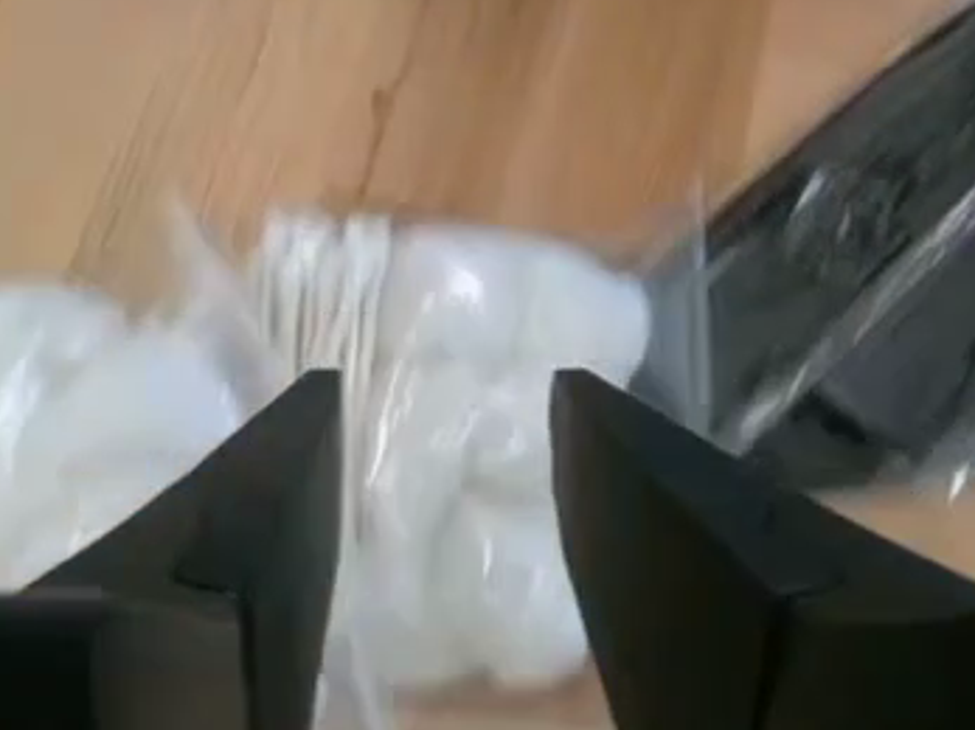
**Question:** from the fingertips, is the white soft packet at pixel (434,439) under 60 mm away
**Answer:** Yes.

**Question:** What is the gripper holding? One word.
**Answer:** Nothing

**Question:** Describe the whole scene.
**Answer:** Two dark gripper fingers reach in from the bottom of a blurry view of a wood-grain surface. Clear packets with white contents lie at the left and centre, and the middle one also has thin white sticks along its left side. A shiny black item in clear plastic is on the right.

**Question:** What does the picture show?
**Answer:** A dark two-fingered gripper is positioned over clear plastic packets with soft-looking white contents on a wooden surface.

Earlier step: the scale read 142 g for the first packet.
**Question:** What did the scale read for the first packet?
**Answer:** The scale read 142 g for the first packet.

